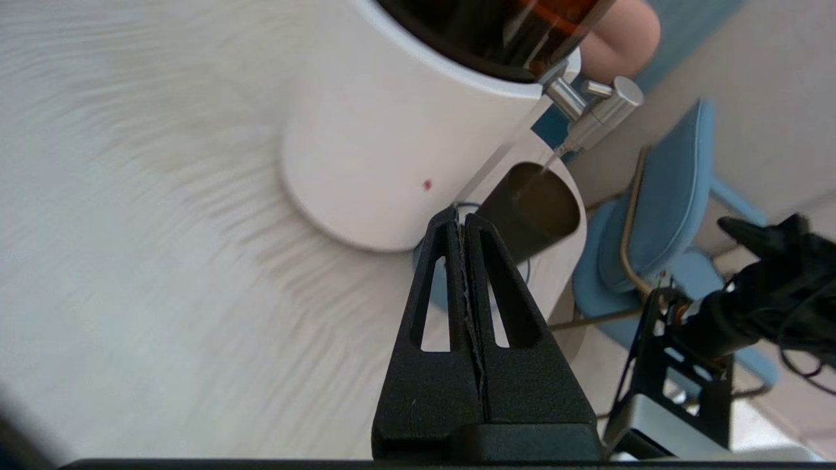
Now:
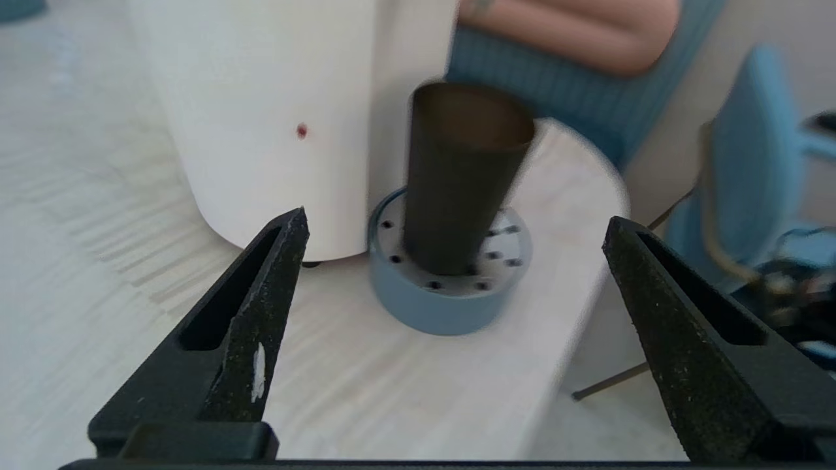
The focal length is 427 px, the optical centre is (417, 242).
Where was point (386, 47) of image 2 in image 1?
[497, 144]
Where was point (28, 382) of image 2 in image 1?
[177, 315]
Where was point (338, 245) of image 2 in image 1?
[395, 243]
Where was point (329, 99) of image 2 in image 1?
[451, 170]
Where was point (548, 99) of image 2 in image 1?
hidden
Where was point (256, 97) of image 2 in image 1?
[404, 160]
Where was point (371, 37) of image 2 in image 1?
[494, 142]
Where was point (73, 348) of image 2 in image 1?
[203, 292]
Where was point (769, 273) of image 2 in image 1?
[659, 296]
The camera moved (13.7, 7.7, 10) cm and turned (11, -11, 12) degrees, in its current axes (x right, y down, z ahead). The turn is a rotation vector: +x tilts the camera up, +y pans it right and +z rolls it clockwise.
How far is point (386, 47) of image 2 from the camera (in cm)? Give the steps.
Match in image 1: (497, 144)
Lens distortion: small
Corrected for the turn = (497, 144) rotated by (-11, 11, -12) degrees = (567, 201)
Shift in x = 567 − 386 = 181 px
Pixels from centre = 567 − 417 = 150 px
Depth = (focal length × move right − pixels from centre × move ahead) / shift = (427 × 13.7 − 150 × 10) / 181 = (5849.9 − 1500) / 181 = 4349.9 / 181 = 24.0 cm
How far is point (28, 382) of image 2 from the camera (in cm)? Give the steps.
Match in image 1: (177, 315)
Lens distortion: small
Corrected for the turn = (177, 315) rotated by (-11, 11, -12) degrees = (292, 433)
Shift in x = 292 − 28 = 264 px
Pixels from centre = 292 − 417 = -125 px
Depth = (focal length × move right − pixels from centre × move ahead) / shift = (427 × 13.7 − (-125) × 10) / 264 = (5849.9 − (-1250)) / 264 = 7099.9 / 264 = 26.9 cm
